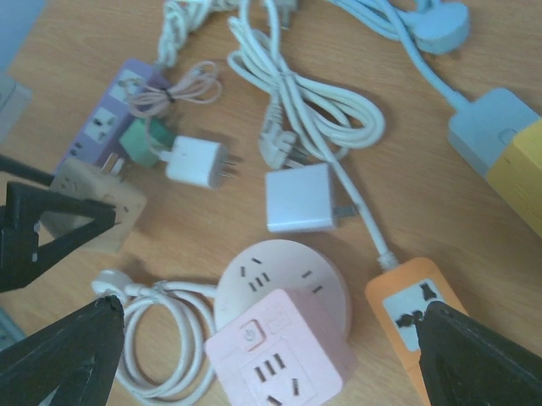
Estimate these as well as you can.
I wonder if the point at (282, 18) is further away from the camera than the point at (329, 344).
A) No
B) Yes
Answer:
B
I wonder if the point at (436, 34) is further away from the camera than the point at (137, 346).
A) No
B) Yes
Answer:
A
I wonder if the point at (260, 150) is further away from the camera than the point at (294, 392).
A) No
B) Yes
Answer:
B
